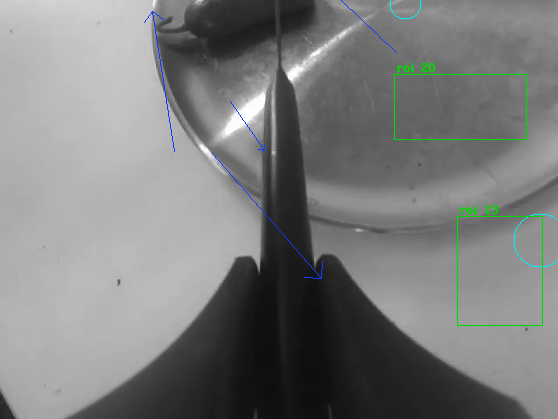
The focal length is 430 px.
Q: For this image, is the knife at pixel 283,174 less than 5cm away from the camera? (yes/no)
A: no
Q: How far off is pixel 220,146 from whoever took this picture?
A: 22.8cm
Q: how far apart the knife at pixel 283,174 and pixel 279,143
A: 1.2cm
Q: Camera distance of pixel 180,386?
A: 6.4cm
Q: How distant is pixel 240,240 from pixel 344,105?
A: 9.1cm
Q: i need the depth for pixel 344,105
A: 23.3cm
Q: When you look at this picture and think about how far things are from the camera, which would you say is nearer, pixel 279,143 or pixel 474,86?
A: pixel 279,143
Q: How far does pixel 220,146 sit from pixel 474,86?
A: 13.8cm
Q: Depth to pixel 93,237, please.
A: 23.0cm
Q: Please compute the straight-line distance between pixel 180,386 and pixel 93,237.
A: 18.6cm
